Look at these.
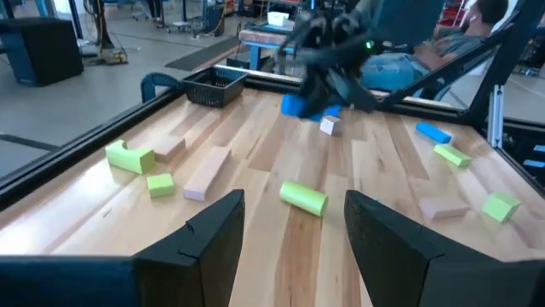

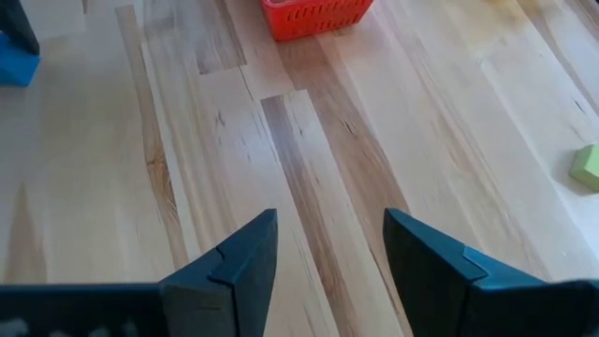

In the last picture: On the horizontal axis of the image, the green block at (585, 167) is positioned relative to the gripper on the right.
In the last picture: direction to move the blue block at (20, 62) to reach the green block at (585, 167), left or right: right
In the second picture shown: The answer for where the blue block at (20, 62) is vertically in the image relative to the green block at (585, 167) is up.
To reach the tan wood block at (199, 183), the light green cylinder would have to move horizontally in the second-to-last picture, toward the left.
